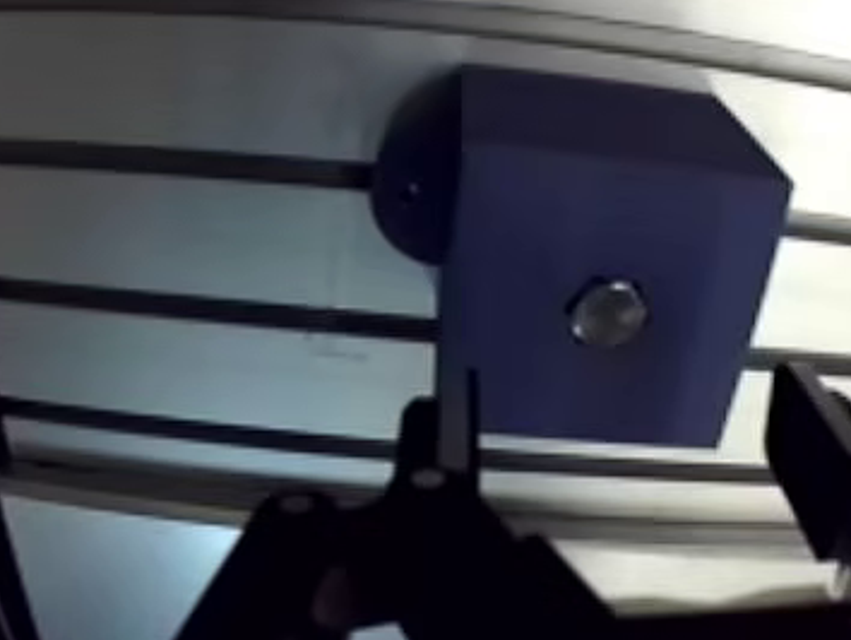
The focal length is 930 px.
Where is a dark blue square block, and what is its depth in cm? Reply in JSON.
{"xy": [626, 186], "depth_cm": 19.7}
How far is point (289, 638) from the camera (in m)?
0.10
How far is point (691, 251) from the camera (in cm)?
20.5
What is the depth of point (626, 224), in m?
0.20
